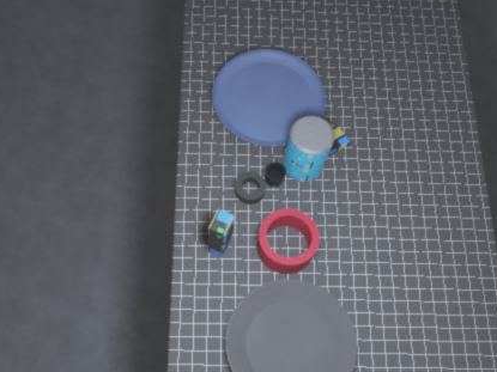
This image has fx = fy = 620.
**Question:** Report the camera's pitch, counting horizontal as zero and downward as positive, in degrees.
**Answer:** 63

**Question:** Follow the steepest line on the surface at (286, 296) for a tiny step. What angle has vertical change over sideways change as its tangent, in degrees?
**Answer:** 27

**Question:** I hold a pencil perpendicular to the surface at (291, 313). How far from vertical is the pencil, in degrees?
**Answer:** 0

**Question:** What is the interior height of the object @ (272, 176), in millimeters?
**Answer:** 25

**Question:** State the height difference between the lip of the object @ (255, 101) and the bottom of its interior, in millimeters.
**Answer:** 15

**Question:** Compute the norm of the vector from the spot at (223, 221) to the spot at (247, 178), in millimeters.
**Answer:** 159

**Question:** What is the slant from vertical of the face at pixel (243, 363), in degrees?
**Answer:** 63

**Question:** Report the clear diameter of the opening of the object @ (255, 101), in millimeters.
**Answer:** 210

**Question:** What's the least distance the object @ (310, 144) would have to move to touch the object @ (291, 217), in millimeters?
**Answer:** 77

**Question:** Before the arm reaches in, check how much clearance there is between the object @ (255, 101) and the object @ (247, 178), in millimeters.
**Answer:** 57

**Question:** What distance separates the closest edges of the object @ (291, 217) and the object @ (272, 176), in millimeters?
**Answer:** 62

